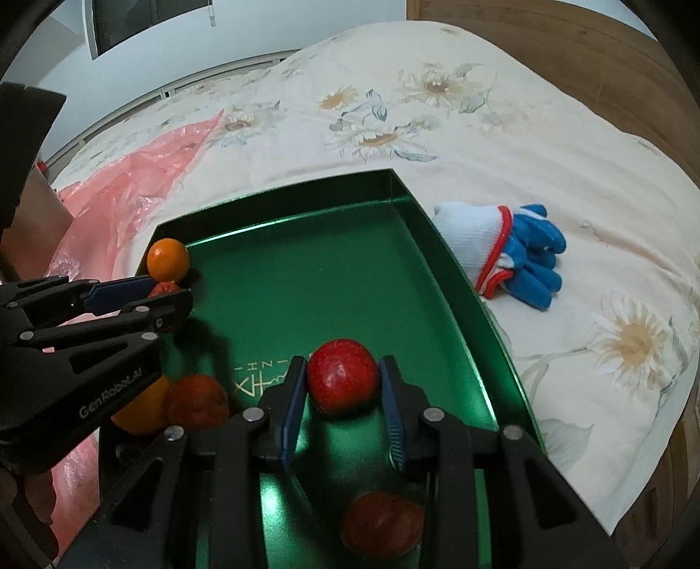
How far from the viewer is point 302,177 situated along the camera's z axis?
0.860ft

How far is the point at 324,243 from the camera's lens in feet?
0.669

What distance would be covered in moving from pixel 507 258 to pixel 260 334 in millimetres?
162

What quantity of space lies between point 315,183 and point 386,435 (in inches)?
7.53

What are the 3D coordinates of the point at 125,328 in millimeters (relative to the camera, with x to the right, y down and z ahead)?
(-90, 15, 84)

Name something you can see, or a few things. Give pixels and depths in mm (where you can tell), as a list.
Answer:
- blurred red fruit [381,532]
- shallow glossy green tray [456,273]: 140 mm
- brighter red round fruit [342,382]: 97 mm

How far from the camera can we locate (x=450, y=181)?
23.8 centimetres

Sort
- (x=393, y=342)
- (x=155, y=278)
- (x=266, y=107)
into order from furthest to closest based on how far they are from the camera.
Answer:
(x=266, y=107) → (x=155, y=278) → (x=393, y=342)

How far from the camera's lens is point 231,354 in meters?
0.150

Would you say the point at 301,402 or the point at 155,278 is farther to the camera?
the point at 155,278

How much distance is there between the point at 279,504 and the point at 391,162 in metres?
0.308

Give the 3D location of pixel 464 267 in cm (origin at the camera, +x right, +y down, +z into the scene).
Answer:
(8.0, -1.7, 16.3)

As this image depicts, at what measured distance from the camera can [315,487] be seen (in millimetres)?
102

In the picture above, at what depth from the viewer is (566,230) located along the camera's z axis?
18.4cm

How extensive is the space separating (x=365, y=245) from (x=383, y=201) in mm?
59

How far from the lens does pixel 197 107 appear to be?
596 mm

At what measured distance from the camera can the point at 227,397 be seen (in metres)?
0.121

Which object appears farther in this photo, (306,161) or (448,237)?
(306,161)
